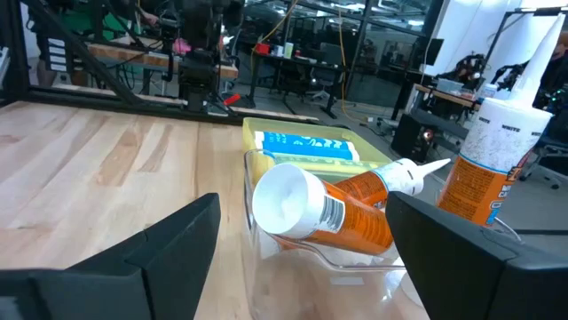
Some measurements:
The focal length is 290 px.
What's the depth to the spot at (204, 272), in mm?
90 millimetres.
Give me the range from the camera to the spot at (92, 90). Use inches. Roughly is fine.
28 inches.
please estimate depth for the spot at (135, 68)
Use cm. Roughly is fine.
165 centimetres.
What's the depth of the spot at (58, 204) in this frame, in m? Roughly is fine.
0.34 metres.
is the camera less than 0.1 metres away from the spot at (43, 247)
Nope.
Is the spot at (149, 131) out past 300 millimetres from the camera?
Yep.
